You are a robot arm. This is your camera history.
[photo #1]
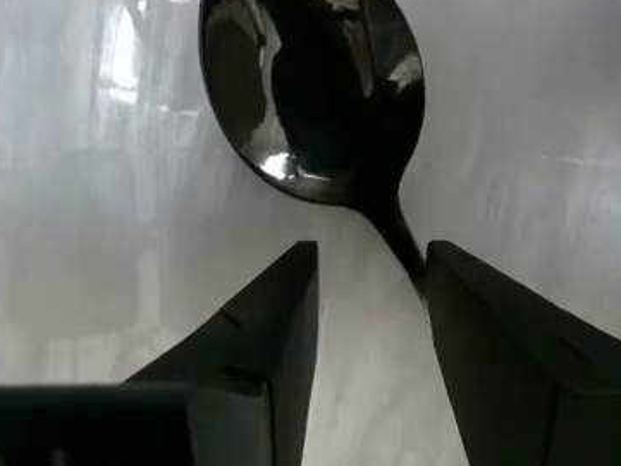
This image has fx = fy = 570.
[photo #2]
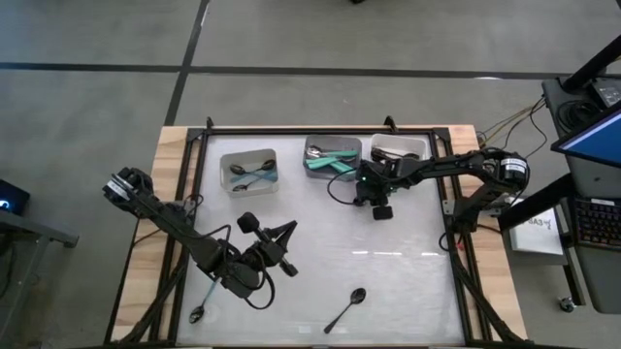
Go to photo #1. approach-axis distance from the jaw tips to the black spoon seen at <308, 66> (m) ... 0.017
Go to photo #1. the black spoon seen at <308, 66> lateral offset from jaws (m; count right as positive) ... -0.016
